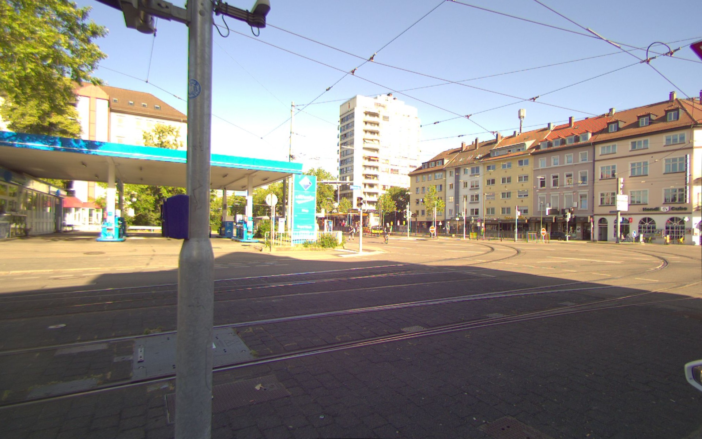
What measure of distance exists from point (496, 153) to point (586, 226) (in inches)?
823

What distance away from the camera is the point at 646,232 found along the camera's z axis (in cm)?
4873

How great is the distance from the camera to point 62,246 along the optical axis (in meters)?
15.8

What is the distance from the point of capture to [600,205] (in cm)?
5380

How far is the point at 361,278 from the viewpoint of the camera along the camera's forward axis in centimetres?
863

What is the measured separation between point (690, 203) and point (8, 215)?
65955 mm

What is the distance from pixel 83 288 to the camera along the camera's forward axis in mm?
7053

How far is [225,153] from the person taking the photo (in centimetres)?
2176

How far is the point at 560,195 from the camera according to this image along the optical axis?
59.0 meters

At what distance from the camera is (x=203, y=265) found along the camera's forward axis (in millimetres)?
11991

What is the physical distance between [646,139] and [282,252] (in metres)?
55.3

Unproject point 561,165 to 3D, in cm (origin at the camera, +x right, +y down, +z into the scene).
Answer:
(3394, -892, 5893)

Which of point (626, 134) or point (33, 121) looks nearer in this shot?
point (33, 121)

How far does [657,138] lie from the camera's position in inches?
1886

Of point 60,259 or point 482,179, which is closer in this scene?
point 60,259

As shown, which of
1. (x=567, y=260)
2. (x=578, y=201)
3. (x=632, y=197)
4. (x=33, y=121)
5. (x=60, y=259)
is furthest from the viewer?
(x=578, y=201)

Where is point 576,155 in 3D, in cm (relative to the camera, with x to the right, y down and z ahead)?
(3524, -1014, 5694)

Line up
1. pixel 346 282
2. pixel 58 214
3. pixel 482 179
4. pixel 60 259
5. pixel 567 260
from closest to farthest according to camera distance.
pixel 346 282 → pixel 60 259 → pixel 567 260 → pixel 58 214 → pixel 482 179

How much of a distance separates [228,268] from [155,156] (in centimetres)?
1268

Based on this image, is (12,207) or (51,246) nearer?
(51,246)

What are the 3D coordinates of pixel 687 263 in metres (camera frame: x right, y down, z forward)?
(12.91, 1.52, 13.91)

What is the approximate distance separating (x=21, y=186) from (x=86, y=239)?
10.8 meters

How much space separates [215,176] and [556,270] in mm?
25041
